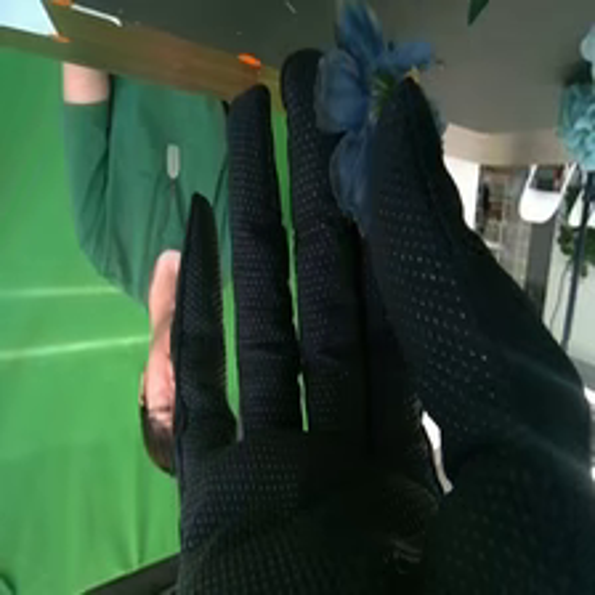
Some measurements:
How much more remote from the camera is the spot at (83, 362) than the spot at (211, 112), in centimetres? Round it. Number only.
36
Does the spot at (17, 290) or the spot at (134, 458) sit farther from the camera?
spot at (134, 458)
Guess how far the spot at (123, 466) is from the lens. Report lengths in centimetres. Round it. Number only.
116
